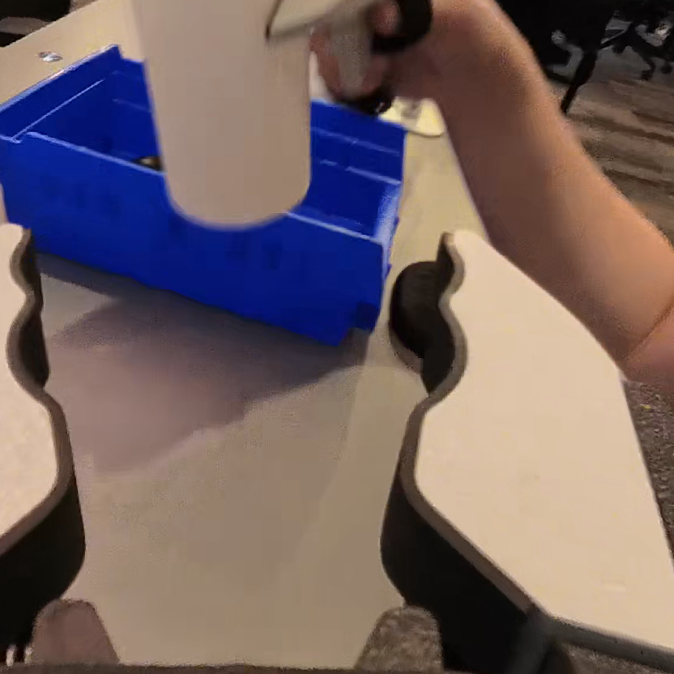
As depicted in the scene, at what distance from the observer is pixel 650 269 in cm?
48.1

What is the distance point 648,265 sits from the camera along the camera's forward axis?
0.481m

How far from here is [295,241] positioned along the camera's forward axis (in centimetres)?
41.9

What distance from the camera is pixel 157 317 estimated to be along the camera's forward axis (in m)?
0.450

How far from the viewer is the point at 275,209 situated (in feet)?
0.983

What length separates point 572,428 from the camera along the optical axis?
0.288 ft

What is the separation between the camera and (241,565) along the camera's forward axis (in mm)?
336

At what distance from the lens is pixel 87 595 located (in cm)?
30.0

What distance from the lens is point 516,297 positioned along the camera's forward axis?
0.110 meters

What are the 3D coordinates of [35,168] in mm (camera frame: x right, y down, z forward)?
(-209, -118, 412)
